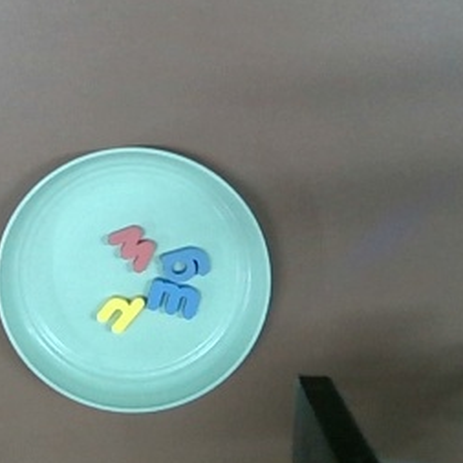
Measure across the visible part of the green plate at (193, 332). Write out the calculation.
Real size: about 19.8 cm
Edges: (132, 149), (132, 410)
Size in the image = 410 - 149 = 261 px
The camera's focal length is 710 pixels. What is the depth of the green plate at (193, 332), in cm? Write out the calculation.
Depth = focal length * real size / size in the image = 710 * 19.8 / 261 = 53.9 cm
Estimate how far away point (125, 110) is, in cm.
52.3
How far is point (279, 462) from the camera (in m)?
0.562
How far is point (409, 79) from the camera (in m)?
0.521
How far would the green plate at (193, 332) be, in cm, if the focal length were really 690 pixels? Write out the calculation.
Depth = focal length * real size / size in the image = 690 * 19.8 / 261 = 52.3 cm
